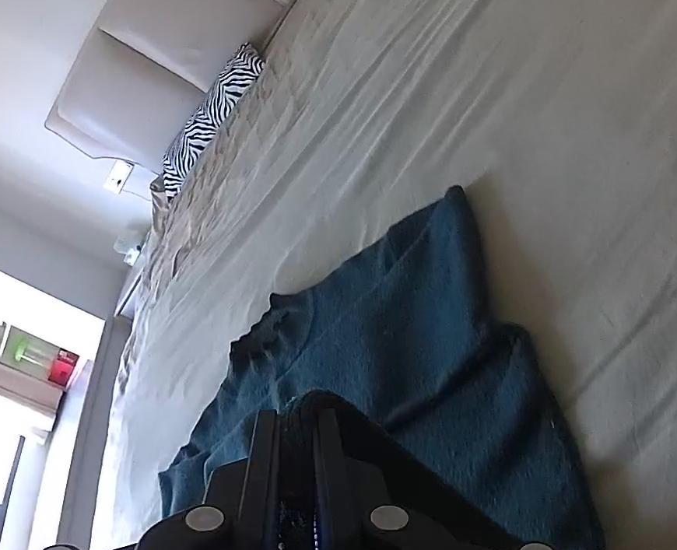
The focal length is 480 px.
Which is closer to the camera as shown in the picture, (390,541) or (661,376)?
(390,541)

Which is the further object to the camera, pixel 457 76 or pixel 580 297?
pixel 457 76

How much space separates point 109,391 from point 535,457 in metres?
2.204

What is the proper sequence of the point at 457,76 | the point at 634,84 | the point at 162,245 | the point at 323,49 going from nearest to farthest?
1. the point at 634,84
2. the point at 457,76
3. the point at 323,49
4. the point at 162,245

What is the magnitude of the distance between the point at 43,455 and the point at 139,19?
8.121 ft

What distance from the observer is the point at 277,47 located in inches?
62.69

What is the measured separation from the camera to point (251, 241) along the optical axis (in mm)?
899

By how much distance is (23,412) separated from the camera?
7.729 ft

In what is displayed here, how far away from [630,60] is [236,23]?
1795 mm

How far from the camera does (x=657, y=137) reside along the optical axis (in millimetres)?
276

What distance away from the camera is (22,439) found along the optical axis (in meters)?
2.449

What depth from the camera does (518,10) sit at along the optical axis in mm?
492

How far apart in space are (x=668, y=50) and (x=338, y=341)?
407mm

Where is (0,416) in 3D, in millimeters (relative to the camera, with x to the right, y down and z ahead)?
(-2059, 854, 2321)

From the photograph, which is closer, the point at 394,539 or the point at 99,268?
the point at 394,539

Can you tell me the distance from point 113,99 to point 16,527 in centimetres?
235.5

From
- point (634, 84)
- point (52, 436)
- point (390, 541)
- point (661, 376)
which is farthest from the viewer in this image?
point (52, 436)

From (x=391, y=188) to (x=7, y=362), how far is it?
2937mm

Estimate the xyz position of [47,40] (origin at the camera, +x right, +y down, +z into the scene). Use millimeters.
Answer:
(-1378, -1177, 1830)

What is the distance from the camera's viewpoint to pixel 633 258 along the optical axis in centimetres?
25.9

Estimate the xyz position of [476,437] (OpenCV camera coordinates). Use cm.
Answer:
(9.2, 10.5, 29.4)

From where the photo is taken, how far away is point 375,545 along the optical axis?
0.073 metres

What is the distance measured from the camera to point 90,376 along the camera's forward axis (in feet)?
6.842
